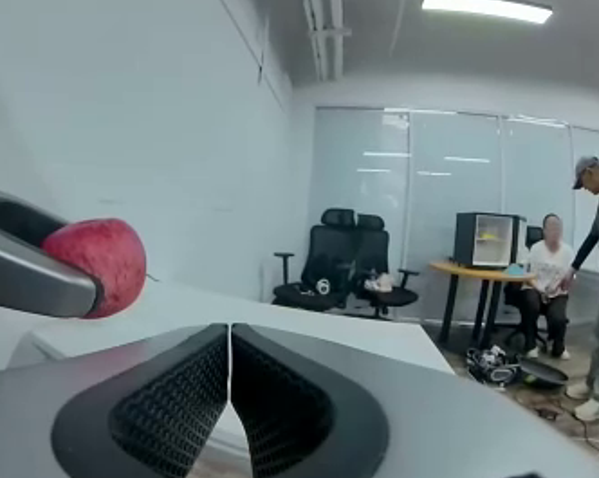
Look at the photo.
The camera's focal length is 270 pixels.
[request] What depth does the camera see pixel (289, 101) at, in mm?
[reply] 2693
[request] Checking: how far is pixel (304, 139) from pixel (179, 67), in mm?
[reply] 2161
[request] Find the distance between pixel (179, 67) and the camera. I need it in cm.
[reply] 83.6
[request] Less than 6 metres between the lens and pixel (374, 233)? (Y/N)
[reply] Y.
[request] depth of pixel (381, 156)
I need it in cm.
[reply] 288.3
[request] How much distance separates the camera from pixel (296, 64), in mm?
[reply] 2790
